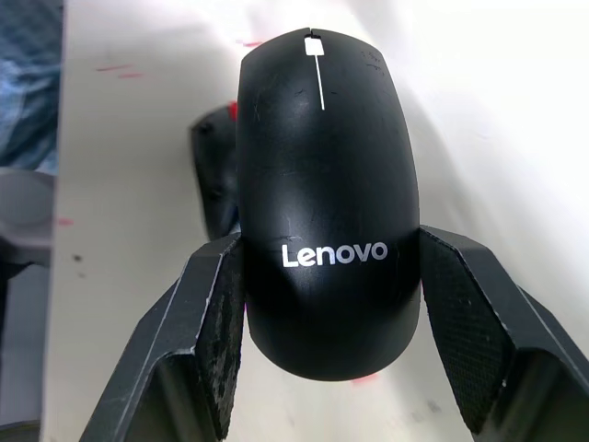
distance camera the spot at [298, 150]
94 mm
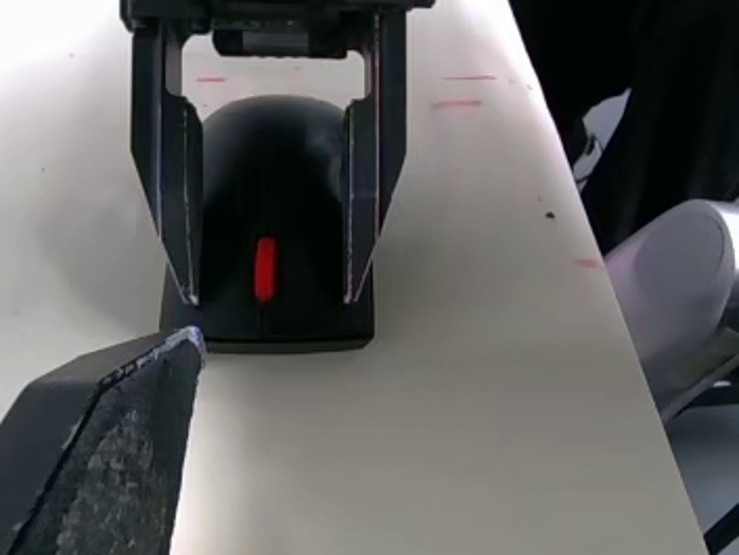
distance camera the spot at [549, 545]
192 mm
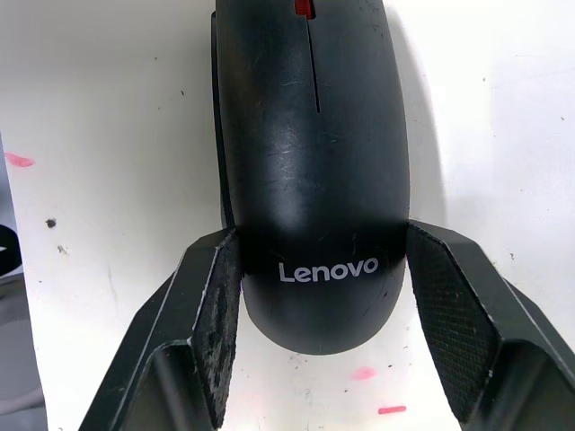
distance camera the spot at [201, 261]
72 mm
